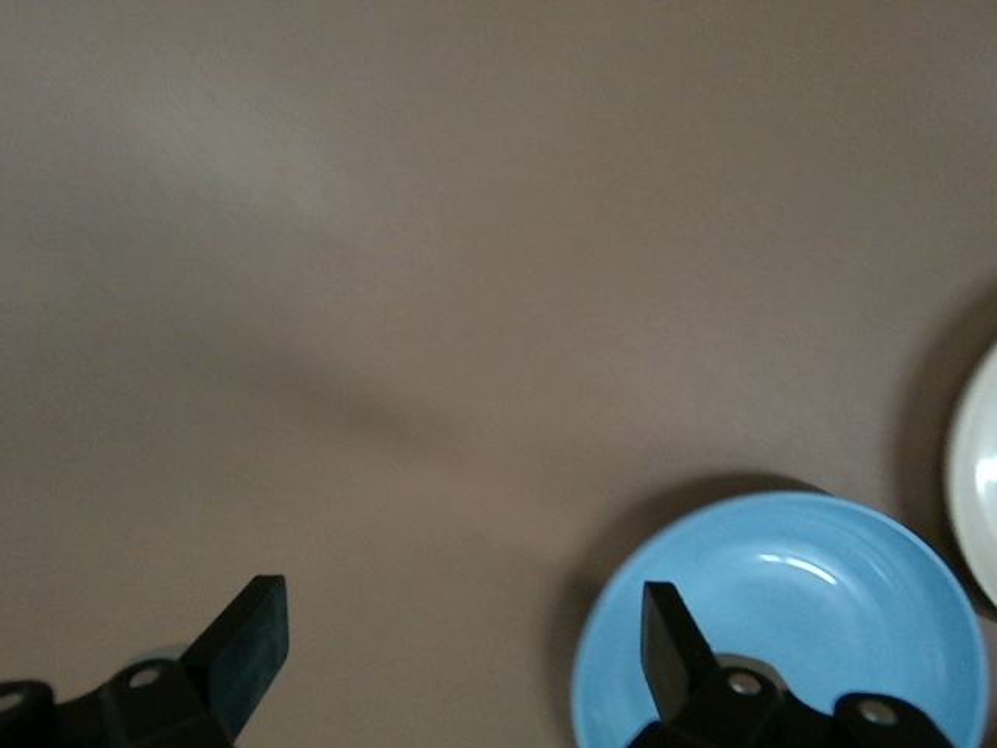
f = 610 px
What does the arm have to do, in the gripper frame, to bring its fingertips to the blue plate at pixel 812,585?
16.6cm to the right, 5.3cm down, 13.3cm forward
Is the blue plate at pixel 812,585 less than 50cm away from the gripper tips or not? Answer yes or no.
Yes
